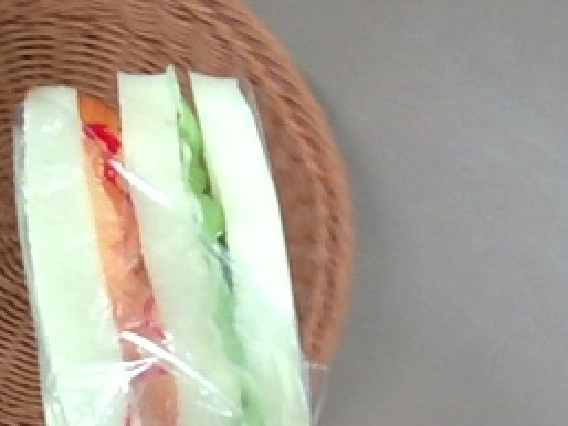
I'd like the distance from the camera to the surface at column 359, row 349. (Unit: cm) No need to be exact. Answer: Depth: 47 cm.
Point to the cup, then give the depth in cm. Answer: No cup in view, so I can't say.
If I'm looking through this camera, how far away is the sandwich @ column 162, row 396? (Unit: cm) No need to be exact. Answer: The camera is 13 cm from the sandwich @ column 162, row 396.
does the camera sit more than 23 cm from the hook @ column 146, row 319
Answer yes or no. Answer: I'd need a view that shows the hook, and this one doesn't.
